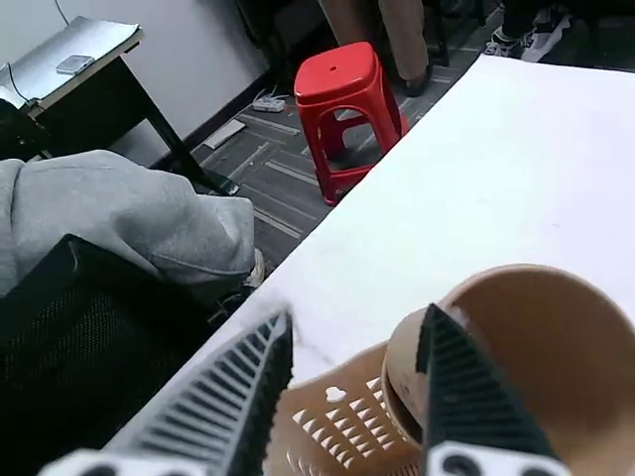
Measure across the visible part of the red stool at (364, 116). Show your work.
Actual size ≈ 31.5 cm
Edges: (305, 136), (397, 106)
Apparent size = √((397 - 305)² + (136 - 106)²) = 97 px
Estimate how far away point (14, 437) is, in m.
0.454
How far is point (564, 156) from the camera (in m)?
0.472
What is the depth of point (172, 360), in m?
0.595
